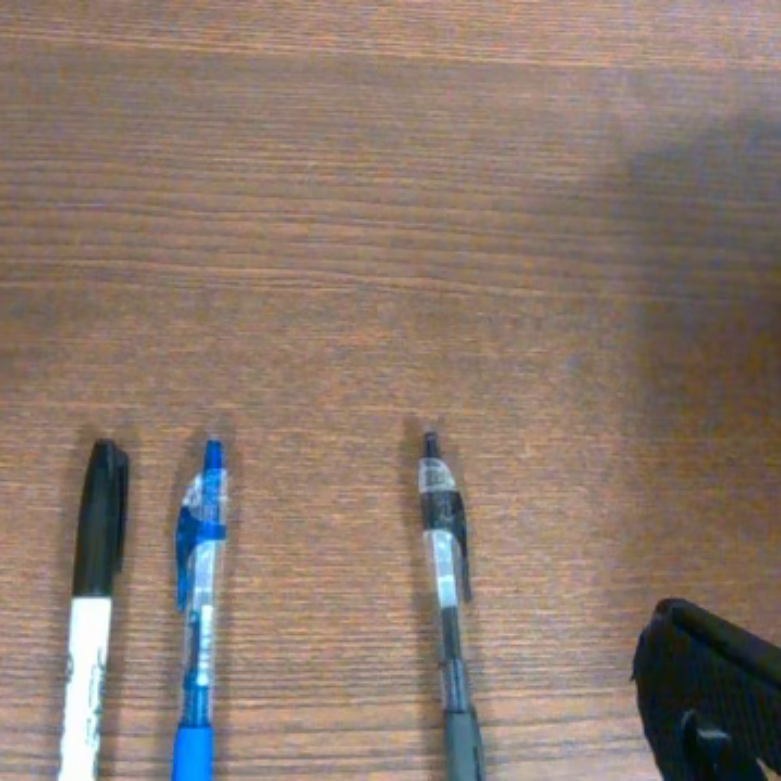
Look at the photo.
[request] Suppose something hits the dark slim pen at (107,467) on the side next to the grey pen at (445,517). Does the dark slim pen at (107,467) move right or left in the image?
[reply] Left.
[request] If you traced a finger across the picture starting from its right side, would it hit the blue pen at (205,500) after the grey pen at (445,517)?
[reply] Yes.
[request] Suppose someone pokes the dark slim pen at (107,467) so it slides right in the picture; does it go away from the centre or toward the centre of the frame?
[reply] Toward the centre.
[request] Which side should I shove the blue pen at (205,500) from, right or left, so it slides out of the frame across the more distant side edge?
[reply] Left.
